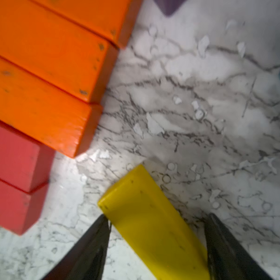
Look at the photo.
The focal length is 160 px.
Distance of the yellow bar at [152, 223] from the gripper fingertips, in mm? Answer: 13 mm.
